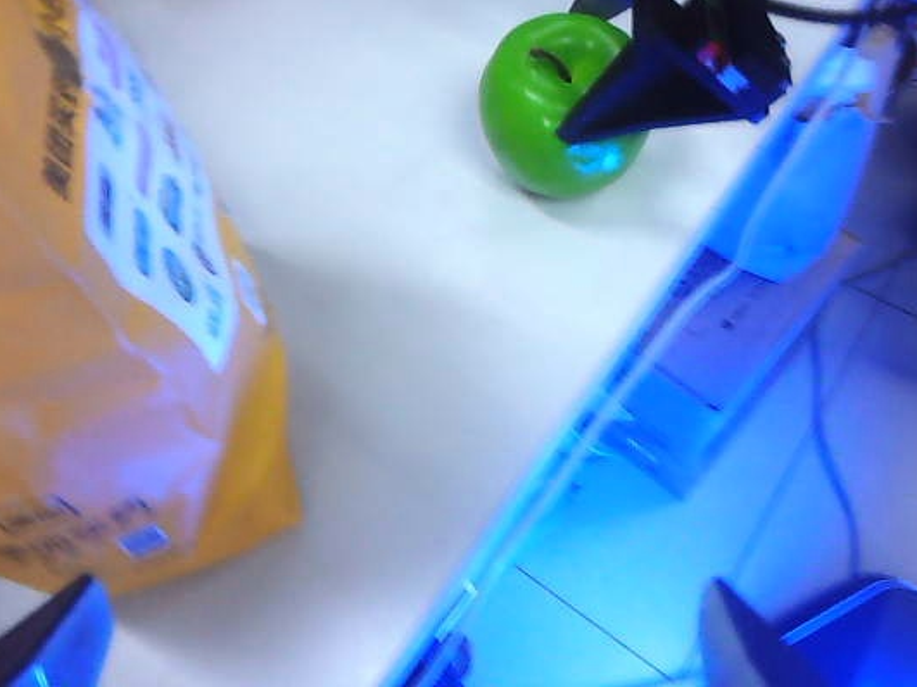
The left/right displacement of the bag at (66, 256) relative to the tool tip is 7.4 centimeters to the left.
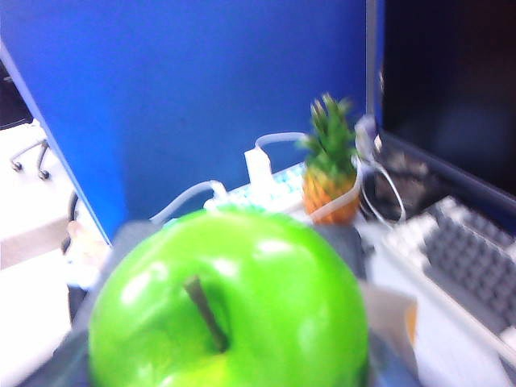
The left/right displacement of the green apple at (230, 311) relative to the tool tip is 0.2 centimeters to the right.
